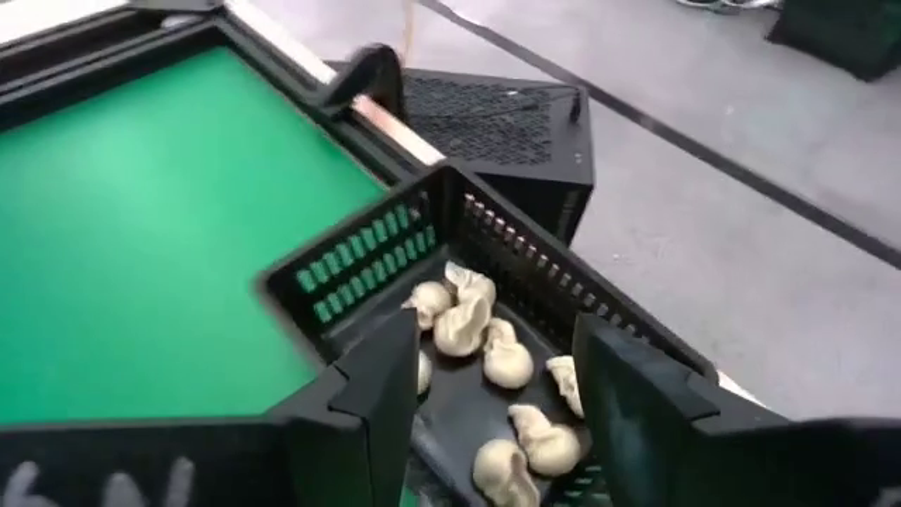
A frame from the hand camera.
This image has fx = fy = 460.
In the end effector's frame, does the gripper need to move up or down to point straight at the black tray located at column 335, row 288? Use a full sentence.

In the end effector's frame, the vertical direction toward the black tray located at column 335, row 288 is down.

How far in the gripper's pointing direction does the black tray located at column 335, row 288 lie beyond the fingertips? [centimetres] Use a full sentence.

Moving straight along its axis, the tool tip reaches the level of the black tray after 9.6 cm.

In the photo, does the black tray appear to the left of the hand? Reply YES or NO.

YES

